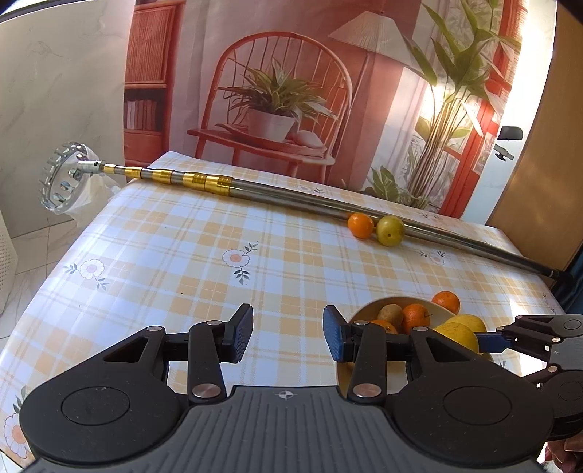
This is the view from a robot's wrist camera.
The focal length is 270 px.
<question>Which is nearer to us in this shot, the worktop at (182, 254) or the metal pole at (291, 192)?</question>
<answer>The worktop</answer>
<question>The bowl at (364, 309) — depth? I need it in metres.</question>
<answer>0.249 metres</answer>
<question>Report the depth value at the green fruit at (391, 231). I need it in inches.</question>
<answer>14.9 inches</answer>
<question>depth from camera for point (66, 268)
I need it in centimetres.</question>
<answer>22.9 centimetres</answer>
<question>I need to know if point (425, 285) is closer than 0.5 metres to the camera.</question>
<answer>Yes</answer>
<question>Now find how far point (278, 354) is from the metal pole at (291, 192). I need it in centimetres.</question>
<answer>25.8 centimetres</answer>
